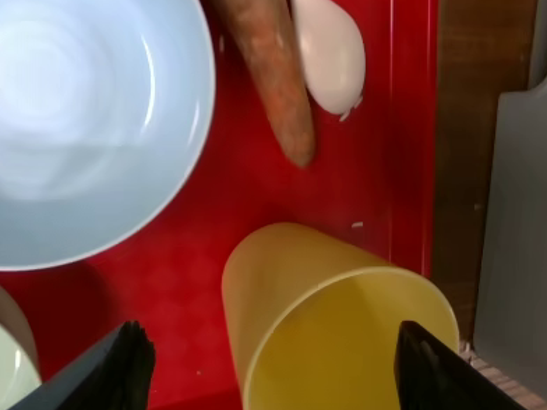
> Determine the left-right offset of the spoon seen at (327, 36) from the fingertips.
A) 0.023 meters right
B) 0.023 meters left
A)
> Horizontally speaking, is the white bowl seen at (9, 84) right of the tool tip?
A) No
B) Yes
A)
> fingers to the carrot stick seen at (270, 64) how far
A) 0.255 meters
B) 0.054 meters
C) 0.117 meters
C)
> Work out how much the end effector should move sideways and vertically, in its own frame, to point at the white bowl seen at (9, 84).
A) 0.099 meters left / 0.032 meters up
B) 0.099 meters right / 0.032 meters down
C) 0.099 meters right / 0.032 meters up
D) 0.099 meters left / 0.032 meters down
A)
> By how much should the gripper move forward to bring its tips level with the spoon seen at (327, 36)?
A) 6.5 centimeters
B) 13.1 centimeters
B)
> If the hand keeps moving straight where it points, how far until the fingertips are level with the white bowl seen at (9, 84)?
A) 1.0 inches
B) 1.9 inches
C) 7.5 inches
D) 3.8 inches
D)
